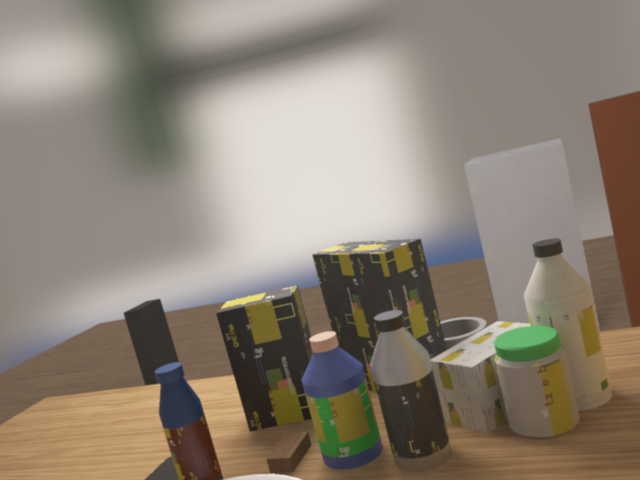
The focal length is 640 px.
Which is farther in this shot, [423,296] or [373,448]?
[423,296]

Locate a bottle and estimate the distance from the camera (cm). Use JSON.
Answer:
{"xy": [408, 397], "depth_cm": 63.6}

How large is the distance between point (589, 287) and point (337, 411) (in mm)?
302

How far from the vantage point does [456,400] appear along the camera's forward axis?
2.338 ft

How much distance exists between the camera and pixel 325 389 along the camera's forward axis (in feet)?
2.223

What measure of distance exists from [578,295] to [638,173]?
184.9cm

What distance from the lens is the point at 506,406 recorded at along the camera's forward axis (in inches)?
26.42

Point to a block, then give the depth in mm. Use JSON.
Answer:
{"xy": [288, 452], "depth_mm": 724}

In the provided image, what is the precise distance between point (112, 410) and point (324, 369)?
0.564m

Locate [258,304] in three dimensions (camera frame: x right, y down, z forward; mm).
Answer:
(-79, 84, 826)

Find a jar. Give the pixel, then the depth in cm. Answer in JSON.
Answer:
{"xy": [536, 382], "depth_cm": 63.3}

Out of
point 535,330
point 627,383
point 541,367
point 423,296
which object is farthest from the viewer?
point 423,296

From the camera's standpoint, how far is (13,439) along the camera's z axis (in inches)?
42.37

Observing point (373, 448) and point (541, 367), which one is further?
point (373, 448)

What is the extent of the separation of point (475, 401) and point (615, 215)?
189.8 cm

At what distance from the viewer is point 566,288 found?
672 mm

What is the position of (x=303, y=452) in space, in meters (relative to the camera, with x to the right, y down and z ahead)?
(-0.019, 0.249, 0.745)

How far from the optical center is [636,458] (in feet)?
1.891

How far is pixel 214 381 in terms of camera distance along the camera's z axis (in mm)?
1107

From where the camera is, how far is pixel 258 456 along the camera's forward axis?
77.6 centimetres

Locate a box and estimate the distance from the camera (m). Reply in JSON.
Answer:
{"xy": [268, 355], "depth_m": 0.836}
